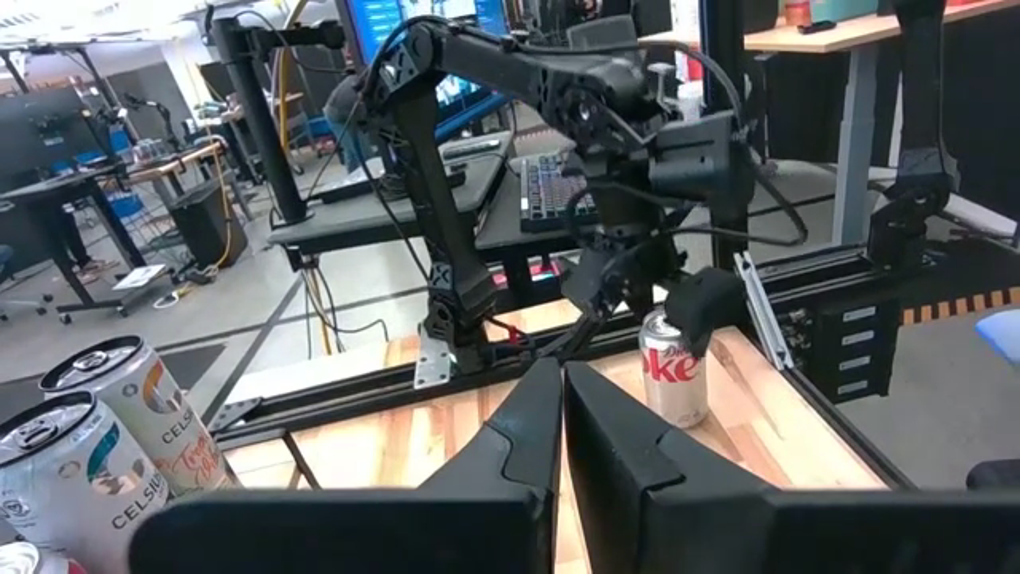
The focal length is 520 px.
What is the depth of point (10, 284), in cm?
421.5
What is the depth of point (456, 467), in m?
0.062
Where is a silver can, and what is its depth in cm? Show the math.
Location: (671, 367)
Edges: (643, 372), (703, 363)
Size in pixels = √((703 − 643)² + (372 − 363)²) = 61 px
Real size ≈ 6.0 cm
Distance from the camera = focal length × real size ÷ size in pixels = 520 × 6.0 ÷ 61 = 51.1 cm
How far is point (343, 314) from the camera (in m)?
2.913
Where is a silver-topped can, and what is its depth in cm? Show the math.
Location: (118, 369)
Edges: (77, 354), (227, 471)
Size in pixels = √((227 − 77)² + (471 − 354)²) = 190 px
Real size ≈ 11.7 cm
Distance from the camera = focal length × real size ÷ size in pixels = 520 × 11.7 ÷ 190 = 32.0 cm
